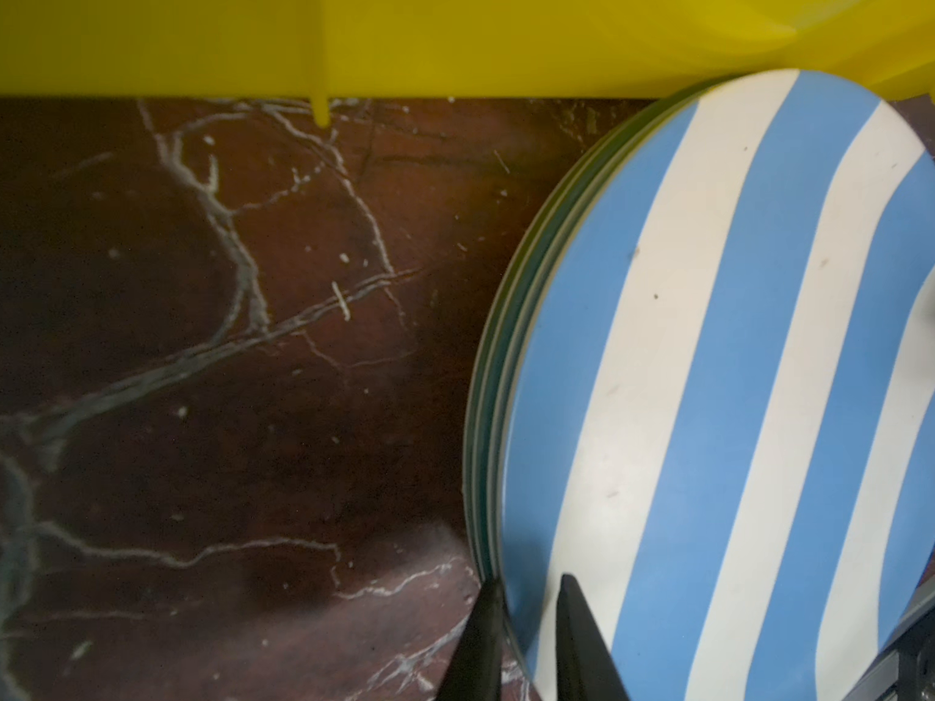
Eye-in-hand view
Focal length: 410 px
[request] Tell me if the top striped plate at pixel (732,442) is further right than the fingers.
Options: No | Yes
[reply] Yes
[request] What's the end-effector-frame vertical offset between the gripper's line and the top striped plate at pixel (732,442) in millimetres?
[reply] up 14 mm
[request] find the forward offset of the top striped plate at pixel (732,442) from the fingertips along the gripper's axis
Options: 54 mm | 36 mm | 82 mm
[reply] 36 mm
